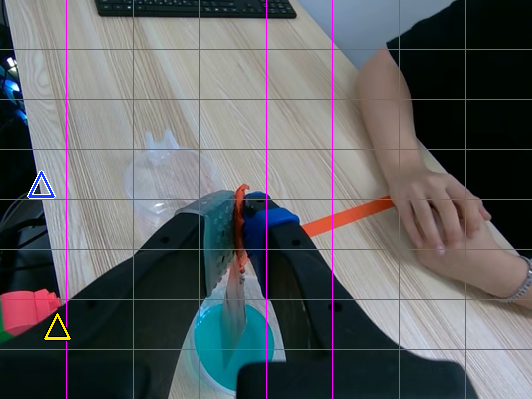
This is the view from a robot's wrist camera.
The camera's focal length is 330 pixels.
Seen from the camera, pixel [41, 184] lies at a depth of 38.4 cm.
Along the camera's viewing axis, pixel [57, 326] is 5.8 cm out.
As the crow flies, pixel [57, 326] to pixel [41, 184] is 40.4 cm.
